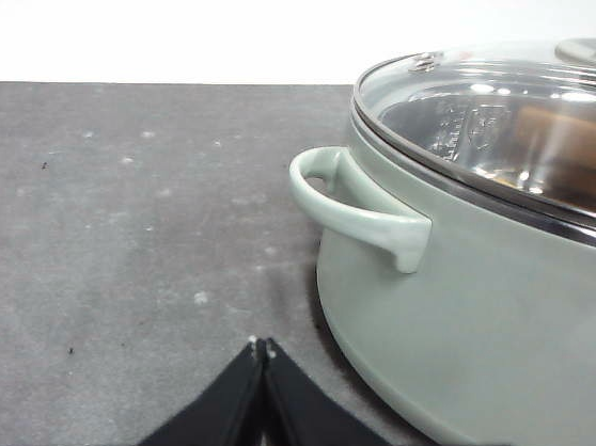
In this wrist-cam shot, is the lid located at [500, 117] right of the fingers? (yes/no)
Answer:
Yes
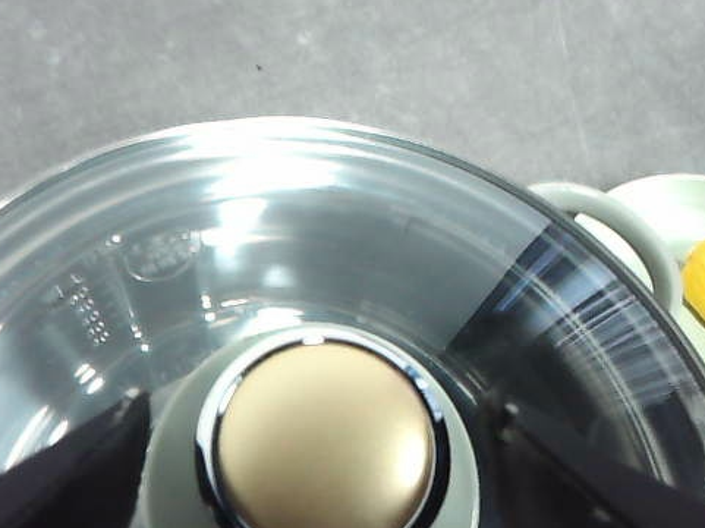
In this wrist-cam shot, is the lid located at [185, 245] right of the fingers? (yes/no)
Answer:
No
